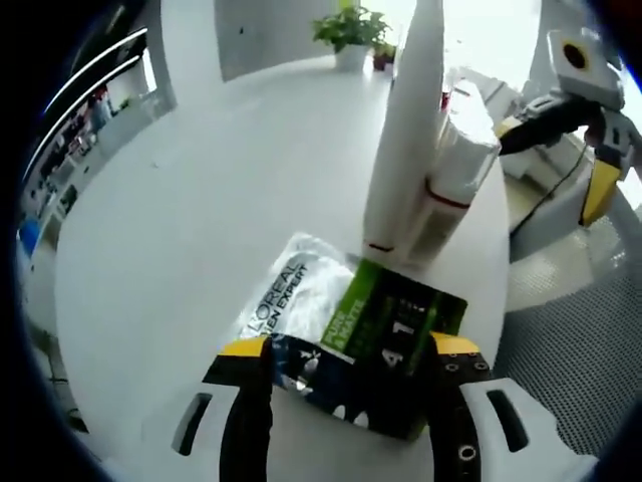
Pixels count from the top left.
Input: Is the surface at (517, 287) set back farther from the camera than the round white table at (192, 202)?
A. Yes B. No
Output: B
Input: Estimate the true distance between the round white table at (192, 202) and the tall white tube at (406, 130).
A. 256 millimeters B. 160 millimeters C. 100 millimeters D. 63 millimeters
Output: A
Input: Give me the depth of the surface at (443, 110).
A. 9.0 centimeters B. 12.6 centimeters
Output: A
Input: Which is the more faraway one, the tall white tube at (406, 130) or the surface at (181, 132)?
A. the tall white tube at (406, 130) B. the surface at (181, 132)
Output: B
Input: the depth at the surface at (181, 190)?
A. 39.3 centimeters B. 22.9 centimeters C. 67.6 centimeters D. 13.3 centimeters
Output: B
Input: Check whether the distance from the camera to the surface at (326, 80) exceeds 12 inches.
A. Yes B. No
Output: A
